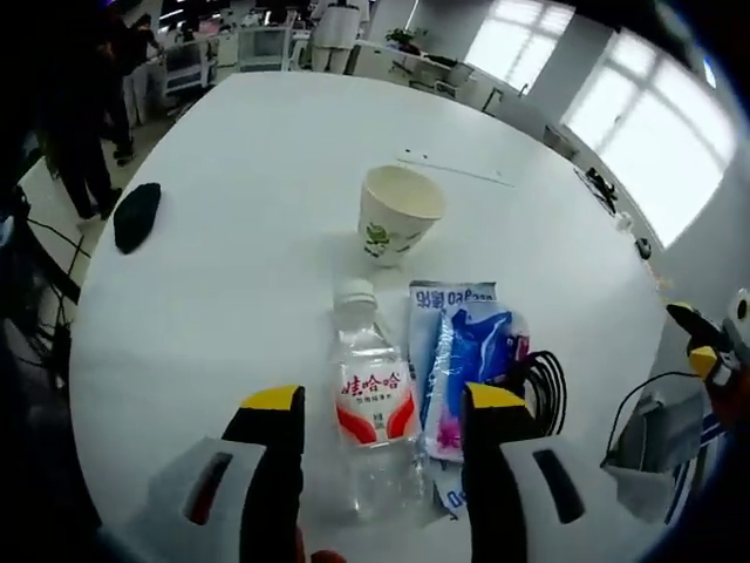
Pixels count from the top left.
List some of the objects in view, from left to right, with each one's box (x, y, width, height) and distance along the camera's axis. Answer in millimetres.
- clear plastic bottle: [333, 279, 90, 242]; 127 mm
- white paper cup: [359, 165, 86, 102]; 195 mm
- blue plastic packet: [408, 280, 88, 127]; 221 mm
- blue plastic packet: [421, 301, 93, 160]; 201 mm
- coiled black cable: [500, 351, 67, 84]; 219 mm

